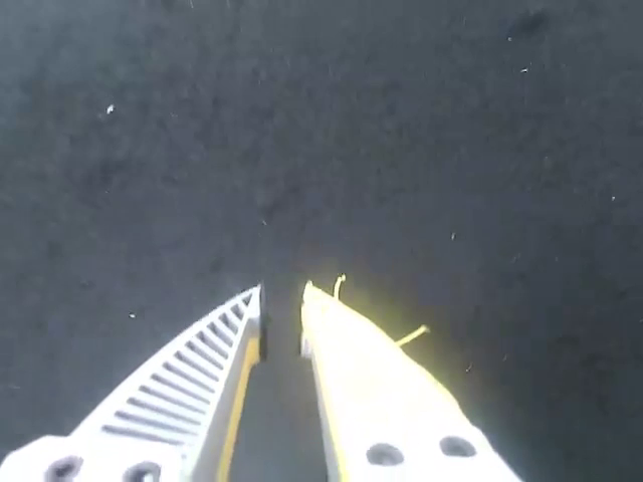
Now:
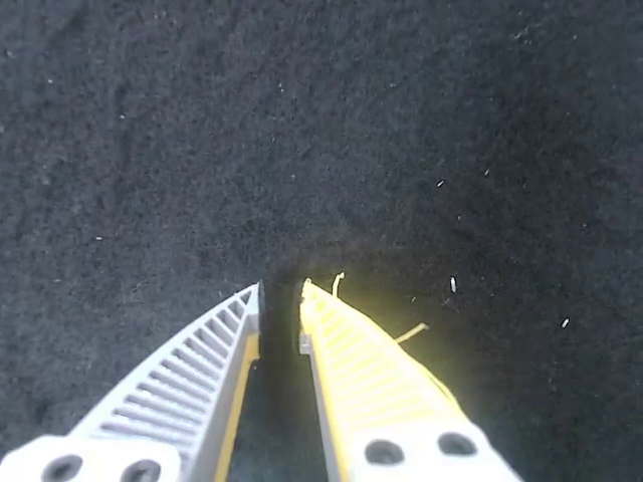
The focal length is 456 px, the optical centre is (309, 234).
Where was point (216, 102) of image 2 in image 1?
hidden
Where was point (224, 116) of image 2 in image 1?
hidden
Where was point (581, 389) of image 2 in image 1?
out of view
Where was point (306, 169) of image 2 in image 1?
hidden
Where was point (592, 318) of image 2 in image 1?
out of view
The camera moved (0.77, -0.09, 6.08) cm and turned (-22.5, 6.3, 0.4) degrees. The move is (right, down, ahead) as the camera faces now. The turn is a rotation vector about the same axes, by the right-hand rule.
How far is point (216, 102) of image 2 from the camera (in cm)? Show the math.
Same point in image 1: hidden, so can't triangulate
Depth ~ 13.9 cm
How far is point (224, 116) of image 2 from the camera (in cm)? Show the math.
Same point in image 1: hidden, so can't triangulate
Depth ~ 13.8 cm
